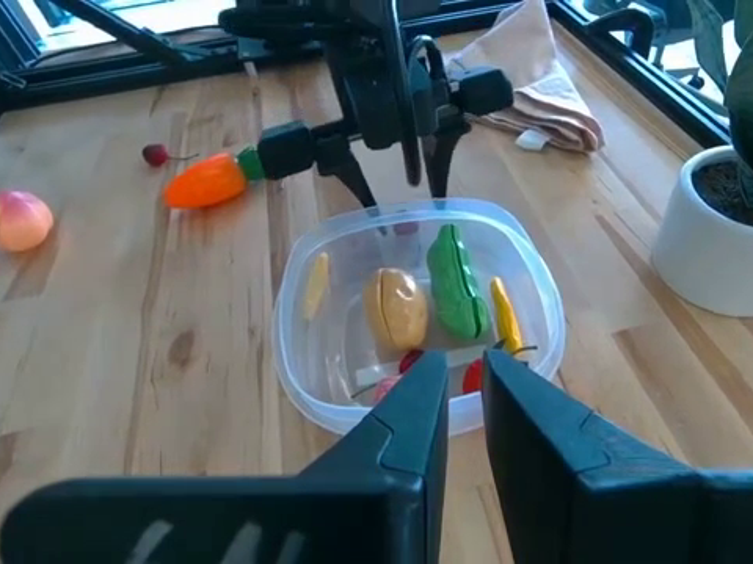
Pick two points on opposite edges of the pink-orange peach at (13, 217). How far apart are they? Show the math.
Physical span ≈ 5.2 cm
Endpoints: (13, 191), (13, 251)
Apparent span = 251 - 191 = 60 px
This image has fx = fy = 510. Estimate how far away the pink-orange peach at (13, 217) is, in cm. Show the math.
Distance = focal length × physical span / apparent span = 510 × 5.2 / 60 = 44.2 cm
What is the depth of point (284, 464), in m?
0.305
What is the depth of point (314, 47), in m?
0.693
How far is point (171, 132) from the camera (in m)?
0.593
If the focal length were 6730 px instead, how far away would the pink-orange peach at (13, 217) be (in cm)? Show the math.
Distance = focal length × physical span / apparent span = 6730 × 5.2 / 60 = 583.3 cm
